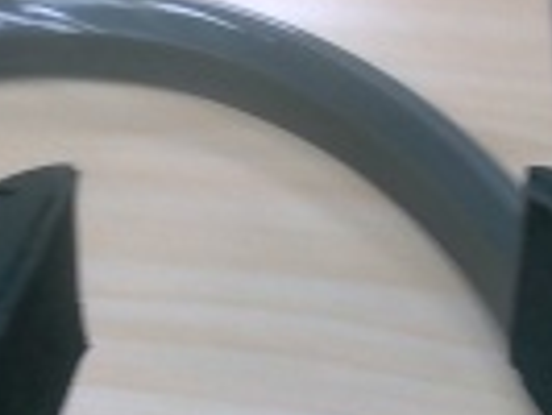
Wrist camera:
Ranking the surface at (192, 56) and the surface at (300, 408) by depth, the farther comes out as the surface at (192, 56).
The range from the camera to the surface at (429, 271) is 20 cm.
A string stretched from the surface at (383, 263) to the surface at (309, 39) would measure 6 cm.
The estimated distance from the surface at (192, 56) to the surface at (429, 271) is 8 cm.
